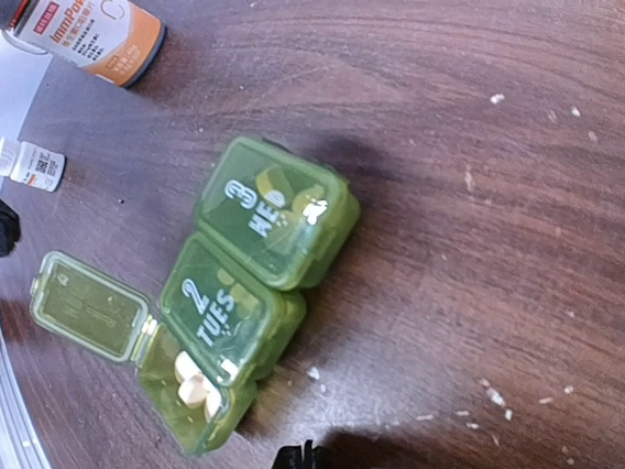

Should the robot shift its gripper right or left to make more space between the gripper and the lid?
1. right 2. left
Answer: 1.
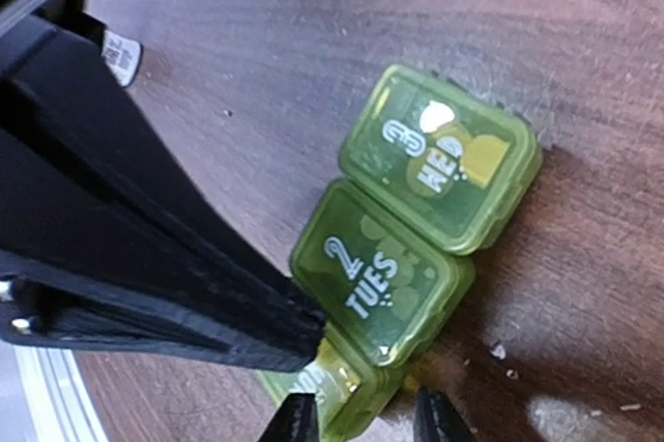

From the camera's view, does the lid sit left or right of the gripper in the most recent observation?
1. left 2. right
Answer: 2.
